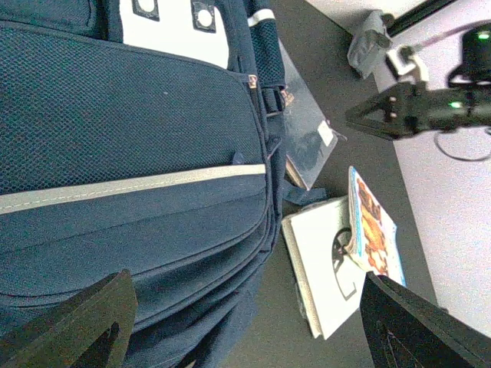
Input: In a horizontally flipped copy of this image, which side of the grey reflective strip seen at [21, 201] would the strap seen at [299, 195] be on, right or left?
Output: Left
Input: If a robot asked for the item further right, in the camera's view, chose wrongly, which did it take, the grey reflective strip seen at [21, 201] or the strap seen at [299, 195]?
Output: The grey reflective strip
Input: Lowering the maximum range of a depth filter until one of the strap seen at [299, 195] or the grey reflective strip seen at [21, 201] is dropped, which goes first?
Output: The strap
